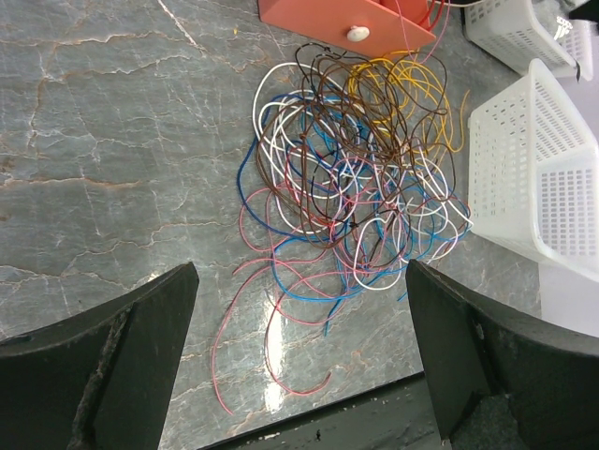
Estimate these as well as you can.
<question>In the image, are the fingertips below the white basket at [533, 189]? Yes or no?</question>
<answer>Yes</answer>
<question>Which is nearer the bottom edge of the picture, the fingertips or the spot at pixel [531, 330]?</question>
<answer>The spot at pixel [531, 330]</answer>
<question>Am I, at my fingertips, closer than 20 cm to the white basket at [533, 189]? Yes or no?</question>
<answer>No</answer>
